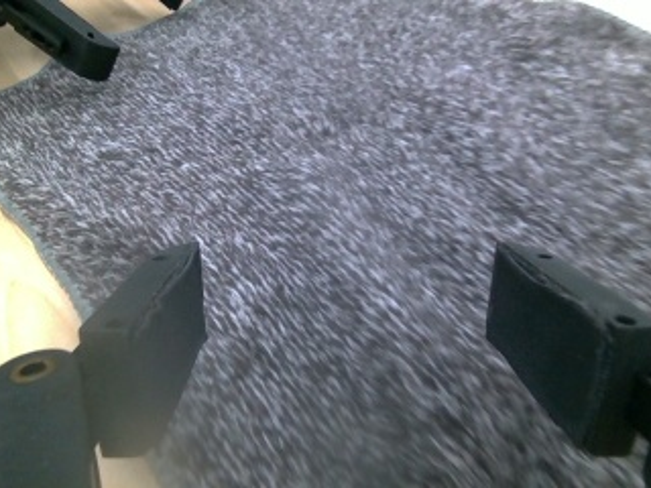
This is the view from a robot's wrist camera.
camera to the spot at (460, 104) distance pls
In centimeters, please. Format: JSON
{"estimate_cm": 19.3}
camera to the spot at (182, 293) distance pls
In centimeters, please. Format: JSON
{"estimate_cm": 8.5}
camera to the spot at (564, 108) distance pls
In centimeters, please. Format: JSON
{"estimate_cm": 18.8}
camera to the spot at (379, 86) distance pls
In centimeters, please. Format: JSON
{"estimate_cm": 20.4}
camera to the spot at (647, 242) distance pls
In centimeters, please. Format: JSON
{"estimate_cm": 14.6}
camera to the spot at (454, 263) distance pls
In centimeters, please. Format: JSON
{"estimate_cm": 14.5}
